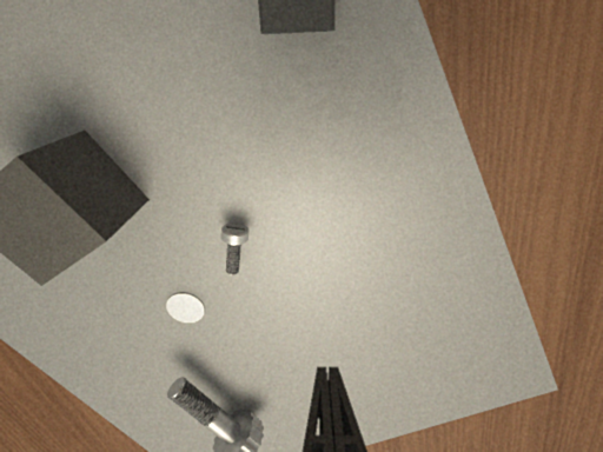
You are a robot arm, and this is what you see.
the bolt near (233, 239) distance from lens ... 0.19 metres
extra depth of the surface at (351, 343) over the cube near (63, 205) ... 0.10 metres
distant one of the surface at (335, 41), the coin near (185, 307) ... the coin near (185, 307)
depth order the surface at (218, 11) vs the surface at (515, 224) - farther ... the surface at (515, 224)
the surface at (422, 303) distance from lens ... 0.22 metres
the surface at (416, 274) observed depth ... 0.21 metres
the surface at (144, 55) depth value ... 0.16 metres
